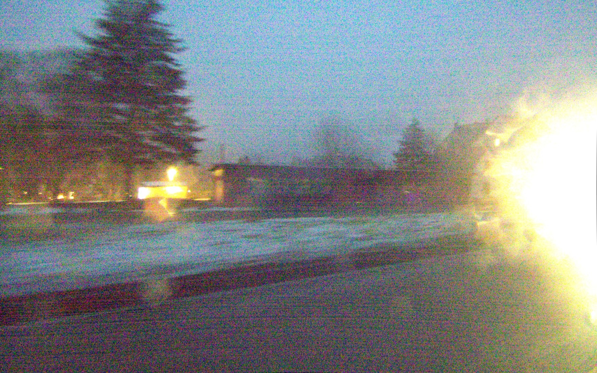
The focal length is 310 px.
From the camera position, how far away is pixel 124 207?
929 inches

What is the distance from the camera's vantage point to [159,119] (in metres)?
25.3

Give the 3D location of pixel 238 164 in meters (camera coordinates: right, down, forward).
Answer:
(-6.39, -2.33, 31.32)

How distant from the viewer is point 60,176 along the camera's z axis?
97.0 feet

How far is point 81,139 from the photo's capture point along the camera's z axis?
73.9ft

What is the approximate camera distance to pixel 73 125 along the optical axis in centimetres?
2369

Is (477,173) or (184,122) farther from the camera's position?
(477,173)

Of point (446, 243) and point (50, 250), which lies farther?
point (446, 243)

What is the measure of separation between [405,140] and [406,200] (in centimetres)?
3280

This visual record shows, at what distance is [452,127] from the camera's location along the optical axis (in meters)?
67.8

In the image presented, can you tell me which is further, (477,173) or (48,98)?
(477,173)

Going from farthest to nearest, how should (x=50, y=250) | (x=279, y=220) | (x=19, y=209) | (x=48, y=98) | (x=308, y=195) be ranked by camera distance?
(x=308, y=195) → (x=48, y=98) → (x=19, y=209) → (x=279, y=220) → (x=50, y=250)

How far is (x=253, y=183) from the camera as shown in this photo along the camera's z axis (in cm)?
3911

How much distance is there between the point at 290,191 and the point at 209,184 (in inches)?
1505

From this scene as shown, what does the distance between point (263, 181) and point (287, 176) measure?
7.05 m

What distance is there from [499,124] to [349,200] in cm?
3652

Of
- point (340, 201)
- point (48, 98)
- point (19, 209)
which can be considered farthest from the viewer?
point (340, 201)

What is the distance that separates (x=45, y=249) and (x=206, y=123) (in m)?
21.2

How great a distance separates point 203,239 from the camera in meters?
8.85

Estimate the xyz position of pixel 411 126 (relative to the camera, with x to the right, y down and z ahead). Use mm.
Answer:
(24659, -13398, 68095)

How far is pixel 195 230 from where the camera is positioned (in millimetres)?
11714

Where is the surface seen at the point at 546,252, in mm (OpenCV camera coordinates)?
(6251, 1562, 7801)

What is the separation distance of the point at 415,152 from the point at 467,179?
22329mm
